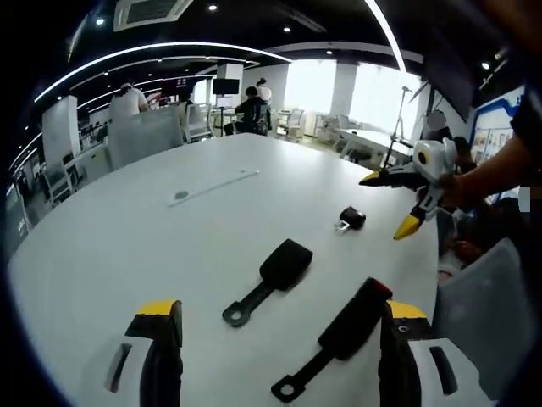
Comparing pixel (224,241) with pixel (381,129), the nearer to the camera is pixel (224,241).
Comparing pixel (334,272) with pixel (321,79), the nearer to the camera is pixel (334,272).
Comparing pixel (250,112) with pixel (217,344), the nearer to the camera is pixel (217,344).
The range from the camera to pixel (234,307) is 206 mm.
Between pixel (217,344) and pixel (334,272), the distance is 202 mm.
Between pixel (321,79) and pixel (381,129), the distance is 2019 mm.
